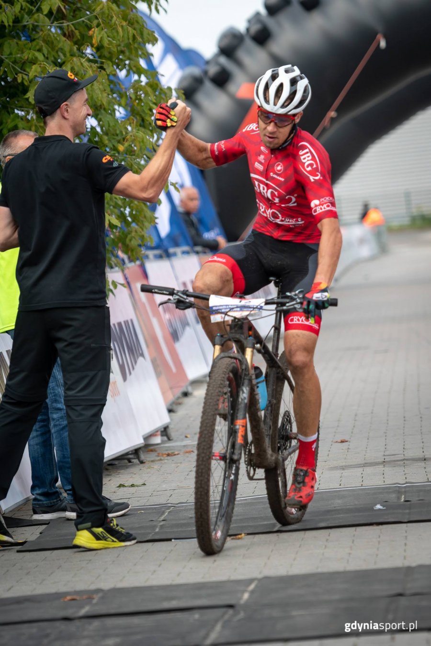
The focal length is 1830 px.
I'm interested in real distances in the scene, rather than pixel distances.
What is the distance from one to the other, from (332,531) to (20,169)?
7.86ft

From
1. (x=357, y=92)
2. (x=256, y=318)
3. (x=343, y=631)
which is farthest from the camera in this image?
(x=357, y=92)

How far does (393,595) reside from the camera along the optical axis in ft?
22.8

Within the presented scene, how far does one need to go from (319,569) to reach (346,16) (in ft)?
65.0

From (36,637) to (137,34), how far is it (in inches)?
288

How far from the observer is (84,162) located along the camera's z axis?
8950 mm

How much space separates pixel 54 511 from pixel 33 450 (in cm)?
40

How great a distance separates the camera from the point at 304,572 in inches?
311

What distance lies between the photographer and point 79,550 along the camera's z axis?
9.48 metres

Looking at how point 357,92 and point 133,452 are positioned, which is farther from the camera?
point 357,92

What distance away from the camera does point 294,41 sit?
90.7 feet

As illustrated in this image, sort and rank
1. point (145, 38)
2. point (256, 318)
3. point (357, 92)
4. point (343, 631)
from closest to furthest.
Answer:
point (343, 631), point (256, 318), point (145, 38), point (357, 92)

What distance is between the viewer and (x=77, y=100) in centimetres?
937

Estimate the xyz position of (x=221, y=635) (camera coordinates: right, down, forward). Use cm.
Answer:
(2, 112, 654)

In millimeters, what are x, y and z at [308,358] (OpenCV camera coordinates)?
(484, 187, 9507)

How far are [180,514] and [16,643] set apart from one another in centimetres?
366

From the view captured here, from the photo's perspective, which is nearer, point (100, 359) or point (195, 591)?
point (195, 591)

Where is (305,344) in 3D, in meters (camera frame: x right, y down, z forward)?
(0.46, 0.11, 9.40)

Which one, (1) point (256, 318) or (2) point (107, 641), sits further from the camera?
(1) point (256, 318)

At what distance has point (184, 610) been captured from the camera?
715 cm

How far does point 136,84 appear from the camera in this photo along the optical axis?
45.8 feet

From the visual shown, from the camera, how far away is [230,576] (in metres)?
7.93

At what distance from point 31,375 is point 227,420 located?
130cm
